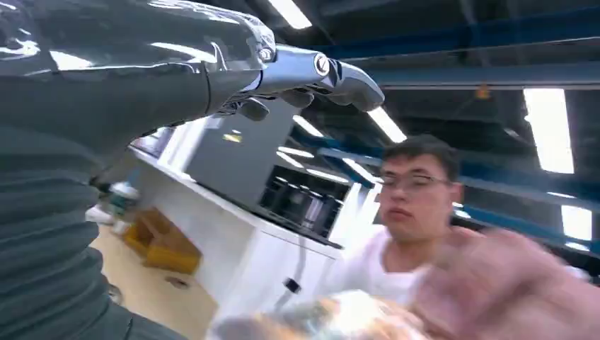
(1) What's the z-distance of point <272, 306> from the camera (cm)? Round it.
Solution: ~51 cm.
(2) Depth reading at point <273, 304> (cm)? Round it.
Solution: ~51 cm.
